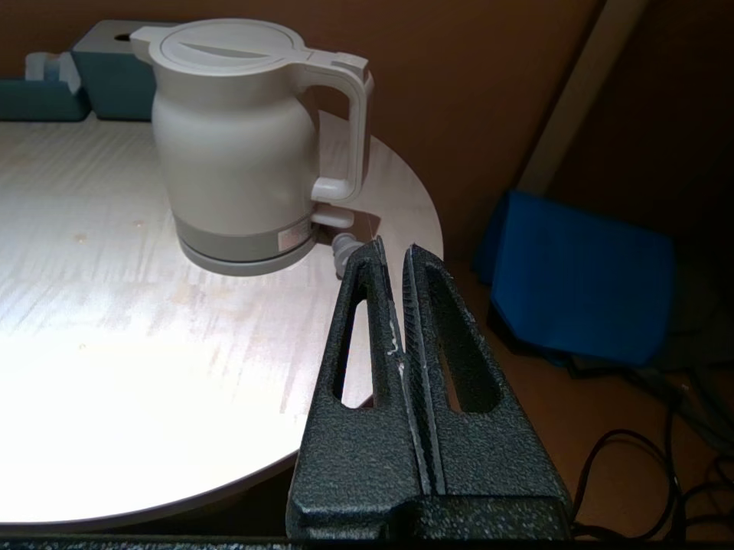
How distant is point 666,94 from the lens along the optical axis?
28.25 inches

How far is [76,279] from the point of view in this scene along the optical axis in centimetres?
43.6

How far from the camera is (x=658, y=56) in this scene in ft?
2.246

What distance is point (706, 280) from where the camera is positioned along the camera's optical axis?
79.1 centimetres

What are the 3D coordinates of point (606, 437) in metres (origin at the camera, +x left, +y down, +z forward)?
(-0.326, 0.221, 0.675)

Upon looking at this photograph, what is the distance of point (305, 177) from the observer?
407 millimetres

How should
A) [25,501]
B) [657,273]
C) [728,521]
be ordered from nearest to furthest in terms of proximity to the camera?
[25,501]
[728,521]
[657,273]

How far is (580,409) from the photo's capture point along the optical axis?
2.311 ft

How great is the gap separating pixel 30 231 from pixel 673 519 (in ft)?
2.597

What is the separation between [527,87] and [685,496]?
0.608 metres

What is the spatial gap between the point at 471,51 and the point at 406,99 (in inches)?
4.54

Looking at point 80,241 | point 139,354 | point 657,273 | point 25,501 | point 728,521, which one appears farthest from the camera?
point 657,273

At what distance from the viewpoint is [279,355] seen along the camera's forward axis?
1.289 ft

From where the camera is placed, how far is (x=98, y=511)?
305 millimetres

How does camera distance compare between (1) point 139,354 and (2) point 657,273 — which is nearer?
(1) point 139,354

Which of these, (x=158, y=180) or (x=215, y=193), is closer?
(x=215, y=193)

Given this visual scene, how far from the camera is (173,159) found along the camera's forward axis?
0.382 m

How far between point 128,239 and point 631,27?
0.696m

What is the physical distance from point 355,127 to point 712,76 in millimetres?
605

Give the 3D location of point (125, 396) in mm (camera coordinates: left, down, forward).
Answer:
(179, 90, 360)

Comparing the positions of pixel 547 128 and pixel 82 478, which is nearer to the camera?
pixel 82 478

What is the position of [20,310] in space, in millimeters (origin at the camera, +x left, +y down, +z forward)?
(293, 30, 408)

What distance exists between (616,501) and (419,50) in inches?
25.92
